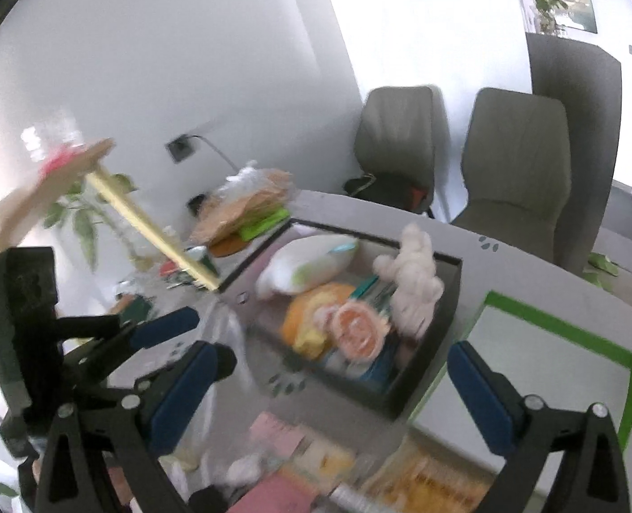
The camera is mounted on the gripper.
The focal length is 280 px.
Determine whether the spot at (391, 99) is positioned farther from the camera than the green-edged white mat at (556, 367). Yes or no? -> yes
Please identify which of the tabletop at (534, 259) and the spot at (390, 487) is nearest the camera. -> the spot at (390, 487)
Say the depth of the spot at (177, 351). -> 51.7 cm
